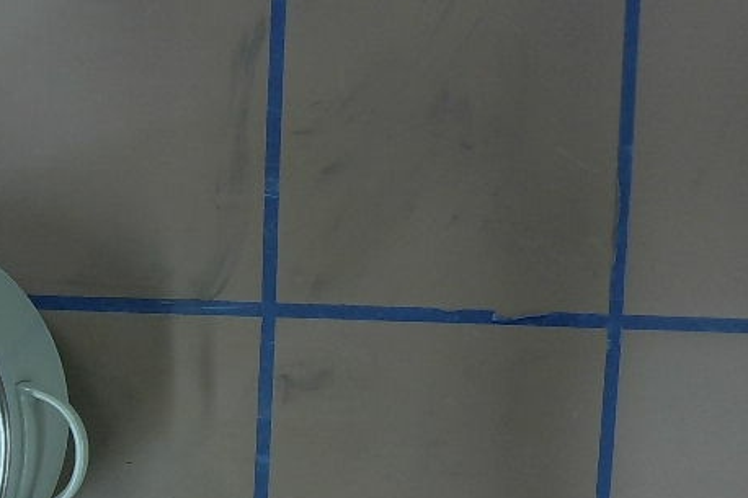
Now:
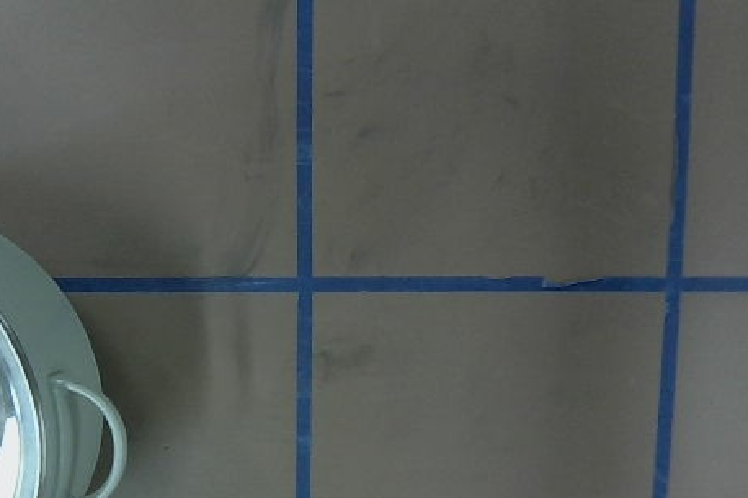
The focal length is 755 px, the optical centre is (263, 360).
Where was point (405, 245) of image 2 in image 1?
[364, 276]
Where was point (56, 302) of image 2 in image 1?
[28, 317]
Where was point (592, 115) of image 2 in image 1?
[540, 162]
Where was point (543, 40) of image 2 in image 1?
[496, 91]
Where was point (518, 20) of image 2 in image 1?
[474, 72]
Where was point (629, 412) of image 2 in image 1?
[572, 442]
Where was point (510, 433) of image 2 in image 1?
[459, 459]
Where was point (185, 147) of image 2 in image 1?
[159, 176]
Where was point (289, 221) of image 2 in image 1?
[256, 249]
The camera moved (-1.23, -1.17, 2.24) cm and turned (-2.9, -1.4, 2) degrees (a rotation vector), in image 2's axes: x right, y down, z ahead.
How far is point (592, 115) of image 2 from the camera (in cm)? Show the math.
In image 1: (540, 162)
Lens distortion: small
With the camera's turn undone = (540, 162) rotated by (2.9, 1.4, -2) degrees = (558, 108)
Disparity in x = 558 - 592 = -34 px
Pixels from centre = 558 - 263 = 295 px
Depth = (focal length * move right - pixels from centre * move ahead) / disparity = (755 * (-1.23) - 295 * 2.24) / (-34) = (-928.65 - 660.8) / (-34) = -1589.45 / (-34) = 46.7 cm
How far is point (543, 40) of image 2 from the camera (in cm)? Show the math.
In image 1: (496, 91)
Lens distortion: small
With the camera's turn undone = (496, 91) rotated by (2.9, 1.4, -2) degrees = (511, 36)
Disparity in x = 511 - 543 = -32 px
Pixels from centre = 511 - 263 = 248 px
Depth = (focal length * move right - pixels from centre * move ahead) / disparity = (755 * (-1.23) - 248 * 2.24) / (-32) = (-928.65 - 555.52) / (-32) = -1484.17 / (-32) = 46.4 cm
